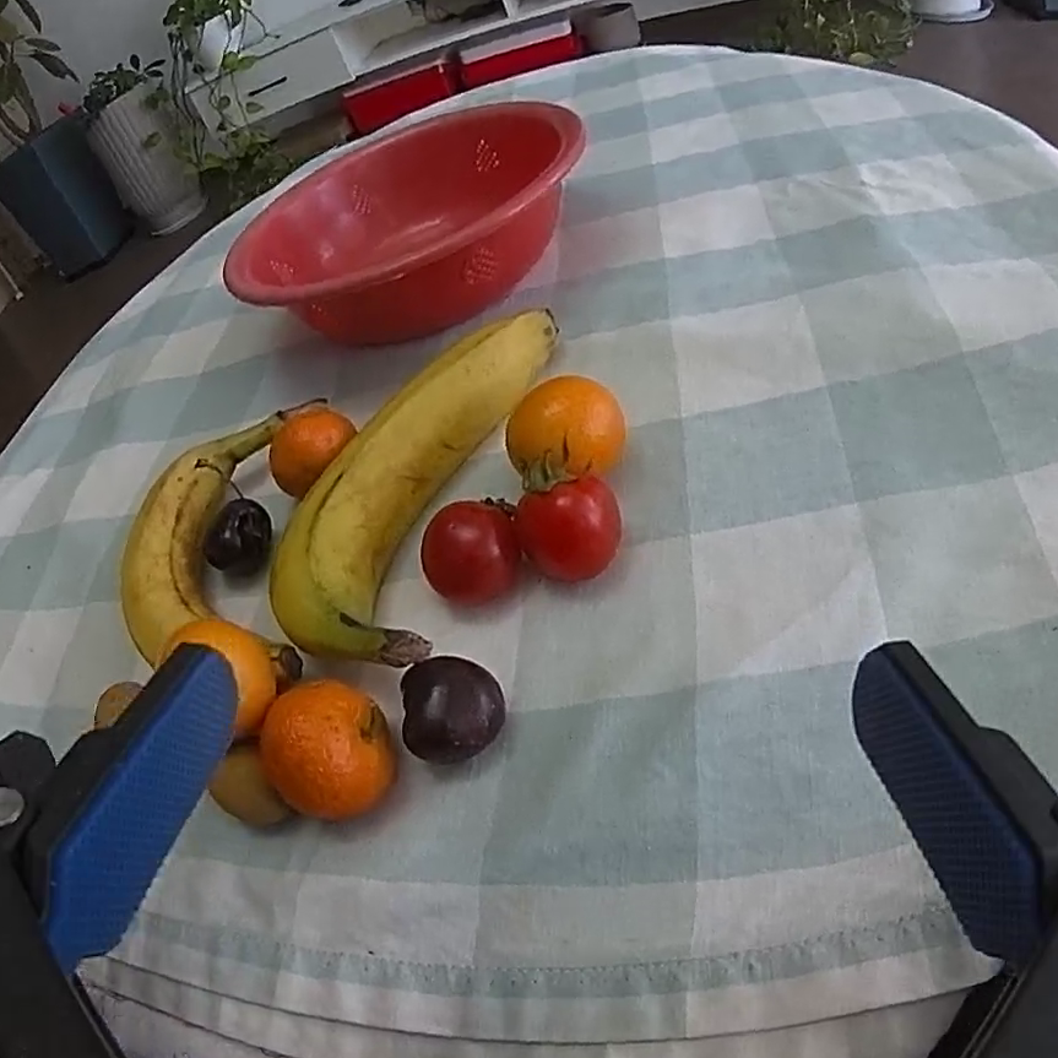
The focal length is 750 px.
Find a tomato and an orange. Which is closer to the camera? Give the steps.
Tomato: pixel (570, 526), depth ~ 20.9 cm
Orange: pixel (325, 737), depth ~ 17.4 cm
Depths: 17.4 < 20.9
Closer to the camera: orange
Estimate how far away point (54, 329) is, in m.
2.055
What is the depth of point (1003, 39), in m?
1.483
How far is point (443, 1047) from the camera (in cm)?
12.8
